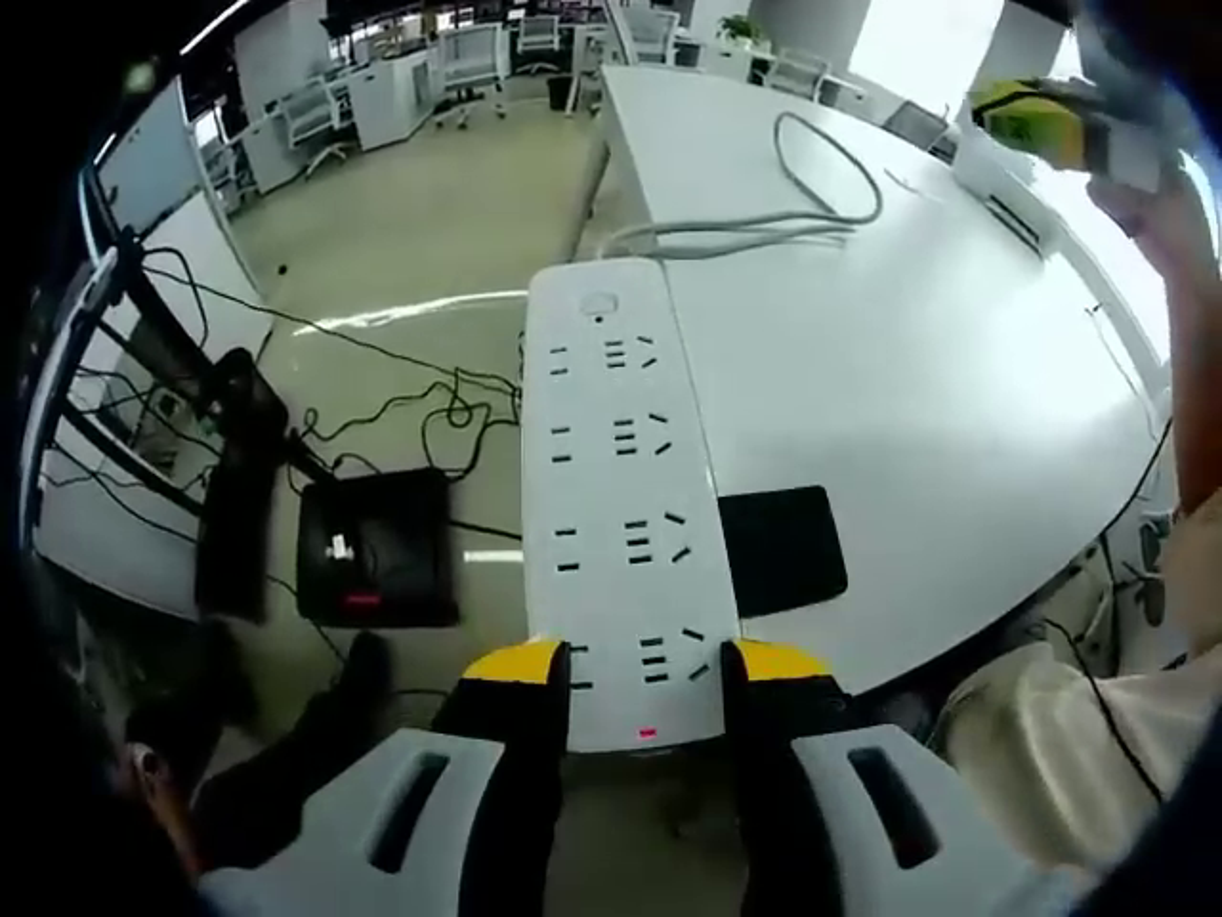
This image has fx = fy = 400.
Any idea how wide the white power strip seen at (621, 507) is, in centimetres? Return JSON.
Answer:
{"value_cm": 7.2}
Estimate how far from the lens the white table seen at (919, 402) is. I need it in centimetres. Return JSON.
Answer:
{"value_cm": 20.6}
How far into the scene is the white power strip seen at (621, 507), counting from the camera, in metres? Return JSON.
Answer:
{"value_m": 0.145}
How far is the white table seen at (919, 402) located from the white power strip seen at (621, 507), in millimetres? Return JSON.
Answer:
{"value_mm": 199}
